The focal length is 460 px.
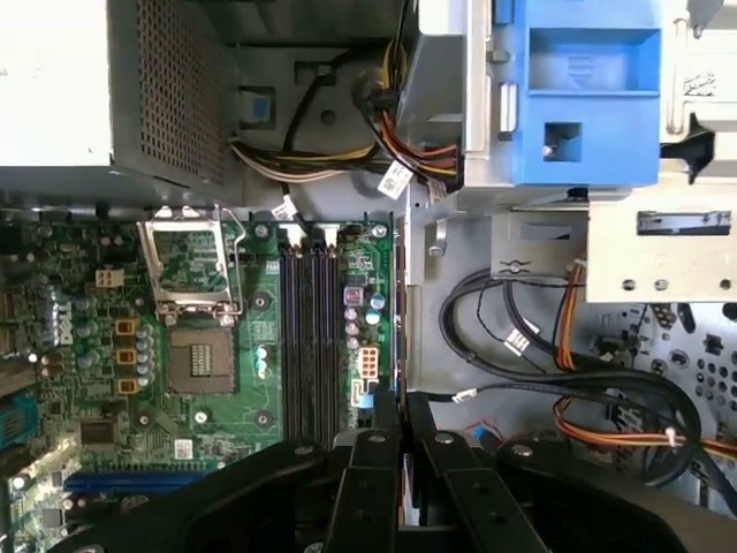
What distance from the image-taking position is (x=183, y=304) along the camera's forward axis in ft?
0.895

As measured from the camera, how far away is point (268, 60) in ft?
0.918

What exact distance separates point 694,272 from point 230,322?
9.24 inches

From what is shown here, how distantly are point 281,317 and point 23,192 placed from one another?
14.1cm

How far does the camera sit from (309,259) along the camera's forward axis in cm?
27.4

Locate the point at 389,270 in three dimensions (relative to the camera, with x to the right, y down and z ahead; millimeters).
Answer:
(13, -7, 282)

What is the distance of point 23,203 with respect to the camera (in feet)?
0.836

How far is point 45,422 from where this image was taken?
0.285 metres

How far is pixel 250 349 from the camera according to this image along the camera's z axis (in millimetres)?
284

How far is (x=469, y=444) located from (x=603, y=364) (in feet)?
0.586

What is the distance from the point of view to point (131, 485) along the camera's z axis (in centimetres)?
28.5

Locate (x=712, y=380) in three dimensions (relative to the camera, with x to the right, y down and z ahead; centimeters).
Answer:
(16.6, 4.8, 21.8)

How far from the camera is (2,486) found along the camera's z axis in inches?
11.17

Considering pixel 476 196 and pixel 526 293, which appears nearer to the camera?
pixel 476 196

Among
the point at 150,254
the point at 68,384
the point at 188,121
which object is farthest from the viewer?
the point at 68,384

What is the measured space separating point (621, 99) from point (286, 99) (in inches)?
8.19

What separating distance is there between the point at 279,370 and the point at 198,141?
14.5cm

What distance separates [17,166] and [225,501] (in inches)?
4.74

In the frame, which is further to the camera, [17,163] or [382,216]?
[382,216]

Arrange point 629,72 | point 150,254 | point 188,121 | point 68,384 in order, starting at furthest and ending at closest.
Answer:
1. point 68,384
2. point 150,254
3. point 188,121
4. point 629,72

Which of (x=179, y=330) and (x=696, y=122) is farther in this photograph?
(x=179, y=330)

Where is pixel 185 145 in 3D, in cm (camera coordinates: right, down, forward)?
(-7.8, -5.8, 19.3)

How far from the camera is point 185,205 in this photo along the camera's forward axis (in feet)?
0.806
